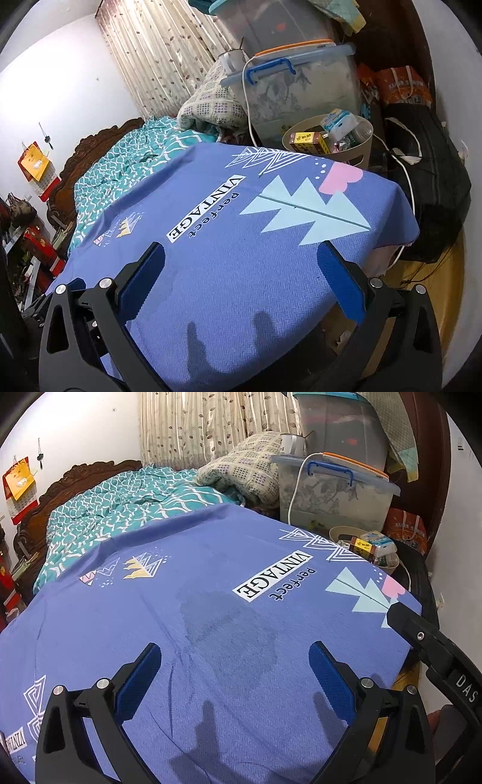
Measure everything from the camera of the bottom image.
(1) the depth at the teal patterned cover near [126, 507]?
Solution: 918 mm.
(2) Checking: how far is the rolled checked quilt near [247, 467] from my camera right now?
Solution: 618 mm.
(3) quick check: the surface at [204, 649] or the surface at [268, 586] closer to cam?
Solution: The surface at [204, 649].
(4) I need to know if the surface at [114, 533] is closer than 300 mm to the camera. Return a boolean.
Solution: False
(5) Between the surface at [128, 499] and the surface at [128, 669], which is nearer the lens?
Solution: The surface at [128, 669].
